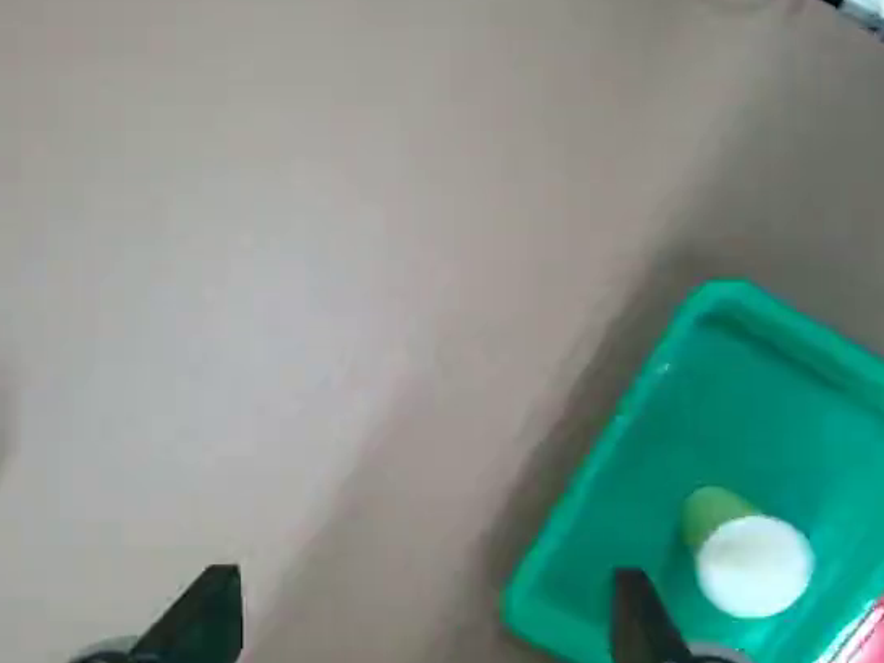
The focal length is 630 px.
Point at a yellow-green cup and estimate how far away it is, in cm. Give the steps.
Location: (739, 555)
Endpoints: (713, 605), (763, 513)
Size in pixels = sqrt((763 - 713)**2 + (605 - 513)**2) = 105 px
Real size ~ 6.8 cm
Depth = focal length * real size / size in pixels = 630 * 6.8 / 105 = 40.8 cm
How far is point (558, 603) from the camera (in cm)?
49.2
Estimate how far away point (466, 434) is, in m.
0.48
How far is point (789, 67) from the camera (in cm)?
42.8
